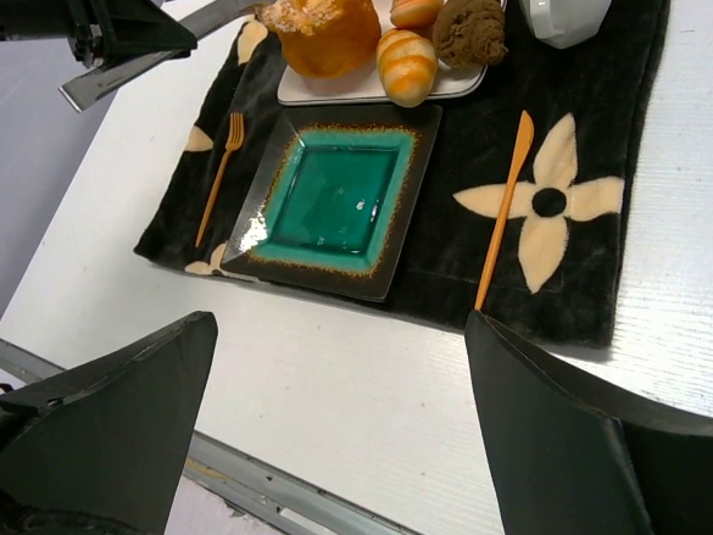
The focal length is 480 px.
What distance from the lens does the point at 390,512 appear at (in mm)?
375

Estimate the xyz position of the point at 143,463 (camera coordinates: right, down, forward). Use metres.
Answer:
(-0.044, 0.041, 0.099)

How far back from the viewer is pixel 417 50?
460 millimetres

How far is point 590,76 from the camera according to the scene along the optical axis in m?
0.414

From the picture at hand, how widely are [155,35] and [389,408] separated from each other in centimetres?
39.0

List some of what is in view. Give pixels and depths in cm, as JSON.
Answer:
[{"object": "bread", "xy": [332, 34], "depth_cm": 47.4}]

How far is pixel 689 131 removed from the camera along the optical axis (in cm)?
37.8

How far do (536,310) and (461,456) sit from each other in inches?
5.01

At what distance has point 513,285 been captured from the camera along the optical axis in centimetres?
38.5

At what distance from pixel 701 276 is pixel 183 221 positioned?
541 mm

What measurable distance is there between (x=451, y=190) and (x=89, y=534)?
403 millimetres

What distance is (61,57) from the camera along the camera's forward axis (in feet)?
2.640

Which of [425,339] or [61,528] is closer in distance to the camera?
[61,528]

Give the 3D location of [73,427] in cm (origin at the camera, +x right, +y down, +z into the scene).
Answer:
(-4.4, 2.5, 7.3)

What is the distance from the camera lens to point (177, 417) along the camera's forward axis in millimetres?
118

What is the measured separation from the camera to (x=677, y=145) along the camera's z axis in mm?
378

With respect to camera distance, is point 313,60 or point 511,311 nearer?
point 511,311

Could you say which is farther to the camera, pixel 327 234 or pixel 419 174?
pixel 327 234
